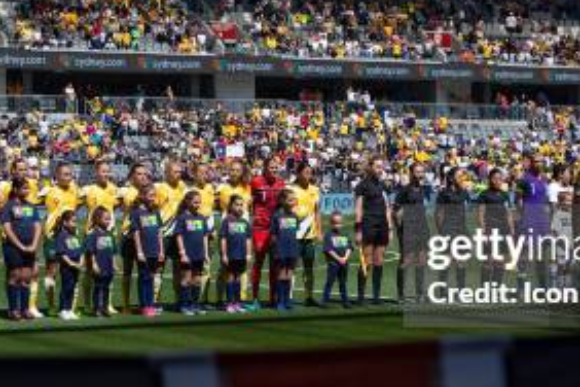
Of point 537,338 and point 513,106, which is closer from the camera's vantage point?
point 537,338

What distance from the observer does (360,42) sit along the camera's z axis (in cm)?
5440

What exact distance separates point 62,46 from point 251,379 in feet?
151

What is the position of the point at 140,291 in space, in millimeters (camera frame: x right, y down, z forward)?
(-1852, 1211, 18512)

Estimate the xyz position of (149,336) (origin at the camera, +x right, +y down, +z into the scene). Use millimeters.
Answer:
(-1483, 1502, 15718)

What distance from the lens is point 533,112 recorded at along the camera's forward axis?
53235 millimetres

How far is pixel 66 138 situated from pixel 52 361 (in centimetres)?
4142

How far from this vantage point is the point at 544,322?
14.4m

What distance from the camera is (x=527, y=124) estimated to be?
172 feet

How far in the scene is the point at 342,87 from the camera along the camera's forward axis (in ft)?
184

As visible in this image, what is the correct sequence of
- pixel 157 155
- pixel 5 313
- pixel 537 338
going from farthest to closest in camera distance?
pixel 157 155
pixel 5 313
pixel 537 338

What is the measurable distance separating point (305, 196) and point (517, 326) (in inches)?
225

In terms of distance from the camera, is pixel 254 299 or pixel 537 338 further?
pixel 254 299

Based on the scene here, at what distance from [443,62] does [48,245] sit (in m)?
37.8

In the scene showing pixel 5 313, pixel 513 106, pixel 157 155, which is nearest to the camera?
pixel 5 313

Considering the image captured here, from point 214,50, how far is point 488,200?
3362cm

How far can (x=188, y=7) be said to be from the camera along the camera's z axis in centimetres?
5284

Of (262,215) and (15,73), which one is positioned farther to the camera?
(15,73)

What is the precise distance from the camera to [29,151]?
41802mm

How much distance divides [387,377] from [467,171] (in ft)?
142

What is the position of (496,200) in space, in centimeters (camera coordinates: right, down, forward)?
(250, 9, 1801)

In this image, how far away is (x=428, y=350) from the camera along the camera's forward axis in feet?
9.62

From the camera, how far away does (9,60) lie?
1836 inches
